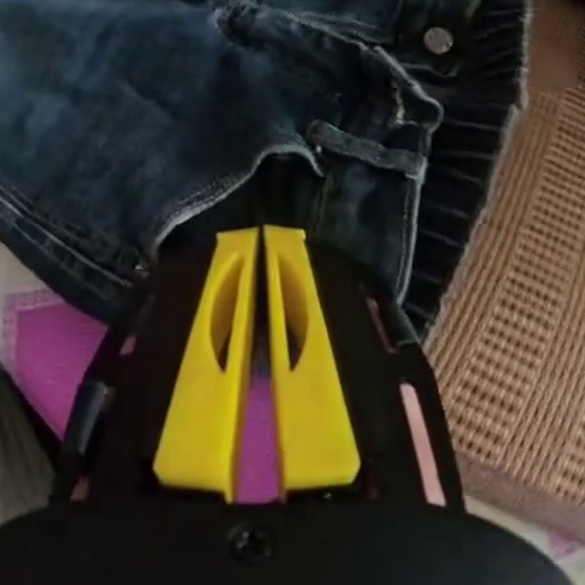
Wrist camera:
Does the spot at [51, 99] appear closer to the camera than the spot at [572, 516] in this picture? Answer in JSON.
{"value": false}
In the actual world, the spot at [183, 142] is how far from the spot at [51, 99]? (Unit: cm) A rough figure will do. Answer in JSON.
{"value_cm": 17}
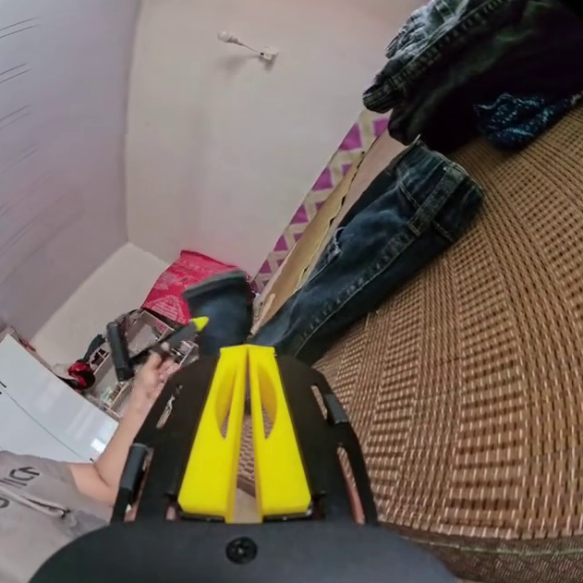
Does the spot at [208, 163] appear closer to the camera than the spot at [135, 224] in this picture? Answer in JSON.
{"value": true}
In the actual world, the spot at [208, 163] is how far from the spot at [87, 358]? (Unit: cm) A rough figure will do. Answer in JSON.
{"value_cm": 222}
